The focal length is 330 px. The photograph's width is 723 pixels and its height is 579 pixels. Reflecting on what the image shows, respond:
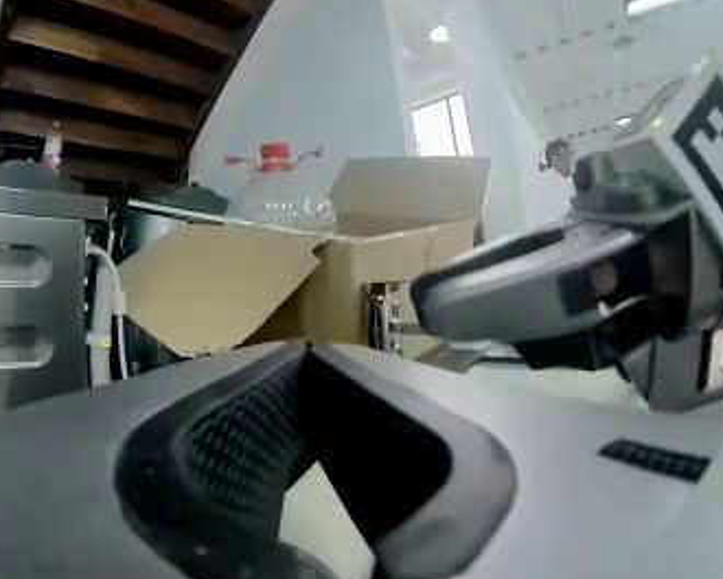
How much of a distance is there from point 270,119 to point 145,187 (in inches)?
28.91

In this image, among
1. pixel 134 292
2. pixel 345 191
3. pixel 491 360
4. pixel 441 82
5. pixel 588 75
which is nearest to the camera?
pixel 134 292

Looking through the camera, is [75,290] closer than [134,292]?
Yes

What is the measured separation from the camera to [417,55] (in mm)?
2051

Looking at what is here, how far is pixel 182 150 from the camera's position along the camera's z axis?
1.896 m

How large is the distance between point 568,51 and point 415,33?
2.075m

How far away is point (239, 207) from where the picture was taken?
0.619 meters

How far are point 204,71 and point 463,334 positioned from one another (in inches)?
82.98

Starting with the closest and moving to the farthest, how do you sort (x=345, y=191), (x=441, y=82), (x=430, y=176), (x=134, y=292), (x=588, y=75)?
(x=134, y=292) → (x=430, y=176) → (x=345, y=191) → (x=441, y=82) → (x=588, y=75)

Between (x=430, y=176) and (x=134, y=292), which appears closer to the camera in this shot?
(x=134, y=292)

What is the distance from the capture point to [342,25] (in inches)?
46.20

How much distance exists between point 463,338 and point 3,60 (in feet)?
6.921

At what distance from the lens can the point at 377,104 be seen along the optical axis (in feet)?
3.816

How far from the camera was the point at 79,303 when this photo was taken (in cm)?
32.5

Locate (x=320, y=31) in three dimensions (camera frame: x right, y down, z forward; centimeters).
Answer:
(-15.7, -120.4, 123.8)

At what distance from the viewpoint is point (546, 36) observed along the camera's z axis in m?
2.415

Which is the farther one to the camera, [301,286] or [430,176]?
[430,176]

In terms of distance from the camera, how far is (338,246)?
1.657 feet

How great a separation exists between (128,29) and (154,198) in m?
0.985

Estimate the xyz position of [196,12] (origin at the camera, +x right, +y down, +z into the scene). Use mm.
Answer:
(-854, -1429, 1182)

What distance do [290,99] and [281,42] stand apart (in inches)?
14.98

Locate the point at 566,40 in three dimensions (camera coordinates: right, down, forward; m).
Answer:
(2.192, -2.264, 2.492)

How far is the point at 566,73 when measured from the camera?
3.084 meters
